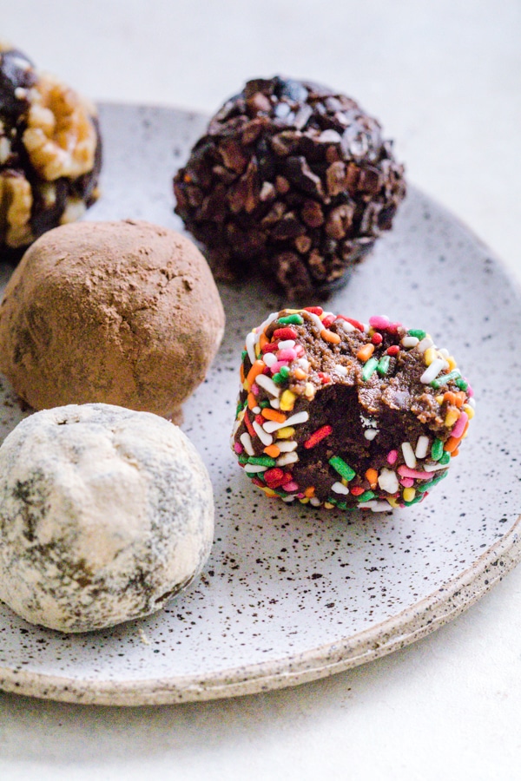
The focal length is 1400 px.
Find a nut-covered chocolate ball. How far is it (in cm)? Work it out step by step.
Position in the image: (290, 186)
Edges: (175, 208), (401, 167)
Size in pixels = √((401 - 175)² + (208 - 167)²) = 230 px
Actual size ≈ 3.6 cm
Depth = focal length × actual size / size in pixels = 1400 × 3.6 / 230 = 21.9 cm
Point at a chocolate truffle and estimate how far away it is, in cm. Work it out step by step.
Position in the image: (348, 410)
Edges: (240, 395), (466, 428)
Size in pixels = √((466 - 240)² + (428 - 395)²) = 228 px
Actual size ≈ 3.0 cm
Depth = focal length × actual size / size in pixels = 1400 × 3.0 / 228 = 18.4 cm
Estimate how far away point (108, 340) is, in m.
0.195
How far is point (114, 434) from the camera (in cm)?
17.7
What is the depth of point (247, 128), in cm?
21.5
